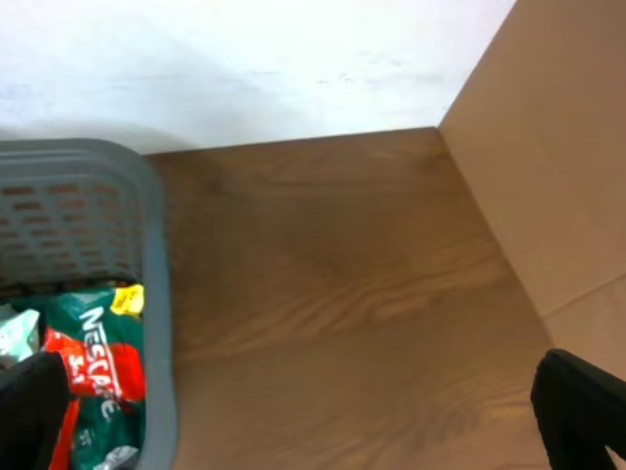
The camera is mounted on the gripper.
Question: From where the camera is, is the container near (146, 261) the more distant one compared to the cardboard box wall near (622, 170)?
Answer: No

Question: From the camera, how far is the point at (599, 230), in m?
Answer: ~0.562 metres

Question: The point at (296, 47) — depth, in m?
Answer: ~0.596 metres

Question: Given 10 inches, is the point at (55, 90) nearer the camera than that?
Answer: No

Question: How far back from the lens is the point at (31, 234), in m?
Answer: ~0.412 metres

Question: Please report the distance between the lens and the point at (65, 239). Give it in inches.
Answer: ~17.0 inches

